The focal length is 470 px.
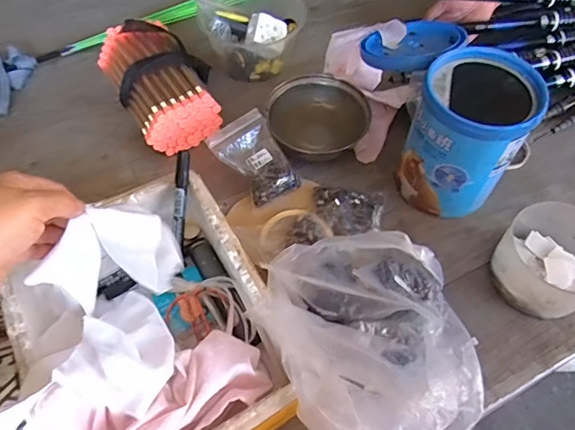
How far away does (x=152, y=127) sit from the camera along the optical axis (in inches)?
24.54

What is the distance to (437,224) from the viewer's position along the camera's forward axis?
613mm

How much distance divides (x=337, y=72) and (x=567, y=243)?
0.368 m

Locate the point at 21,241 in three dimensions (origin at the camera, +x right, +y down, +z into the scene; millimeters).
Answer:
(-161, 16, 283)

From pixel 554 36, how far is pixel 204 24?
551 millimetres

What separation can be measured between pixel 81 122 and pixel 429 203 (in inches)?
19.94

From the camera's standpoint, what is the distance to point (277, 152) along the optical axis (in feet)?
2.082

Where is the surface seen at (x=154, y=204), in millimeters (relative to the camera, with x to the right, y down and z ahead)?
(-150, -12, 528)

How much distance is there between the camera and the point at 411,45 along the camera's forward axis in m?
0.611

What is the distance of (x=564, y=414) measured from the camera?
4.095ft

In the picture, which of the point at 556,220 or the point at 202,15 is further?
the point at 202,15

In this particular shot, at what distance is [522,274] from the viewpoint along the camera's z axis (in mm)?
516

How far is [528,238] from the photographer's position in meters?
0.597

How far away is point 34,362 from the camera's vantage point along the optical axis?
42.6 centimetres

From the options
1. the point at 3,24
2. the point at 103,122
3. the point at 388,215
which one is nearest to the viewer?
the point at 388,215

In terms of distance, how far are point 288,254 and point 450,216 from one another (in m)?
0.234

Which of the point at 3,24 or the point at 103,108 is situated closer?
the point at 103,108

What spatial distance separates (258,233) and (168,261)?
6.06 inches

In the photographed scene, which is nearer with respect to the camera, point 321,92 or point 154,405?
point 154,405

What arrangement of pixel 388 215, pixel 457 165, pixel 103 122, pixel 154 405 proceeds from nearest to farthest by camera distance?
pixel 154 405 < pixel 457 165 < pixel 388 215 < pixel 103 122

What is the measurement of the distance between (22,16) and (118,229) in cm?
71.8

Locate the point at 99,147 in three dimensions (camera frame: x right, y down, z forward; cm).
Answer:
(-26.8, -9.7, 66.8)

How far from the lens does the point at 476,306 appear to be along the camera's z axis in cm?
55.3
